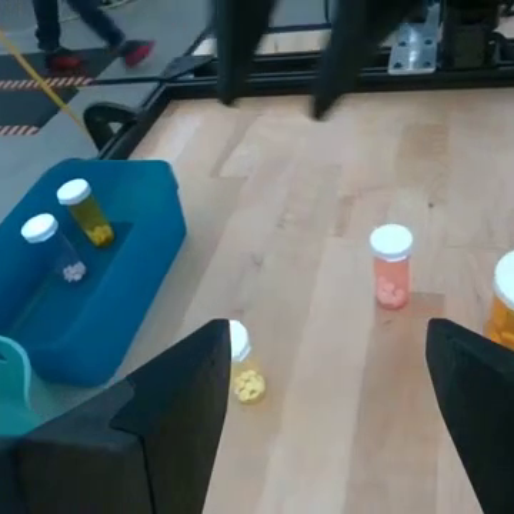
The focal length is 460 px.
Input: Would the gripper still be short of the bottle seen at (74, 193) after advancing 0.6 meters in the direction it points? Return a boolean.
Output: false
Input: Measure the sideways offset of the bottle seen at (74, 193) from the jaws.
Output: 0.189 meters left
